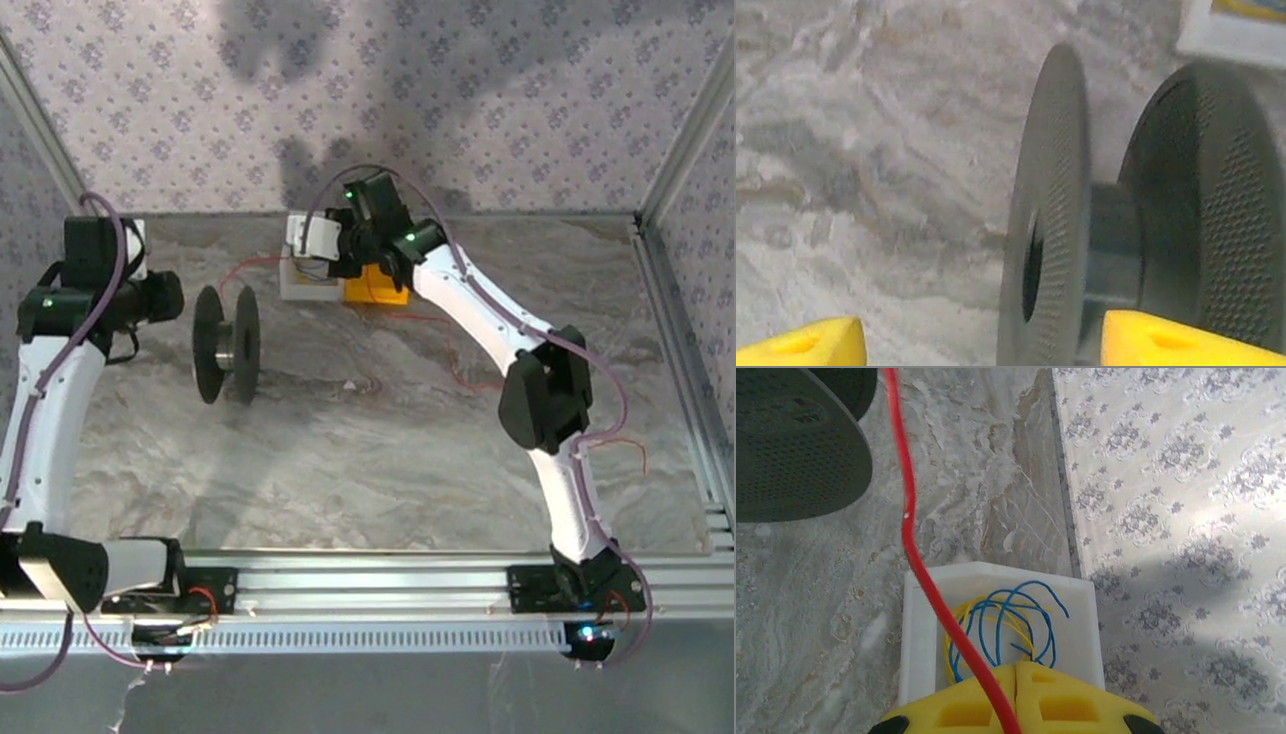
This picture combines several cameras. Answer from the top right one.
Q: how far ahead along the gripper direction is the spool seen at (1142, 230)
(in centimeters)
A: Along the tool axis, the spool seen at (1142, 230) sits beyond the tool tip by 14 centimeters.
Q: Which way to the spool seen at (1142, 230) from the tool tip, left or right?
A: Horizontally, the spool seen at (1142, 230) is offset from the gripper to the right.
